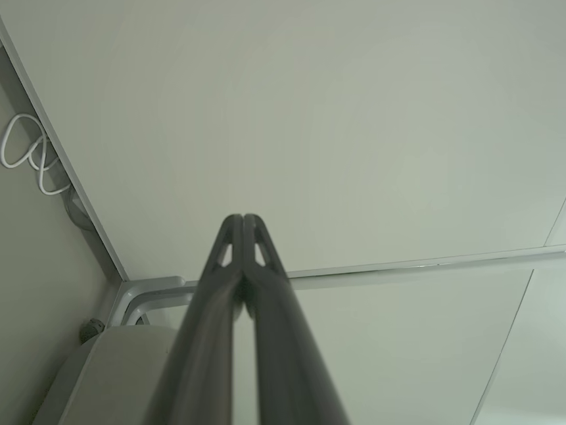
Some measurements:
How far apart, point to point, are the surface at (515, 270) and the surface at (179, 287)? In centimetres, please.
95.8

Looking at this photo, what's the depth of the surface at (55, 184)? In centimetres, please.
73.2

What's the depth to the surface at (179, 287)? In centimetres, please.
94.5

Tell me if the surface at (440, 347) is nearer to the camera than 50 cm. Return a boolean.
False

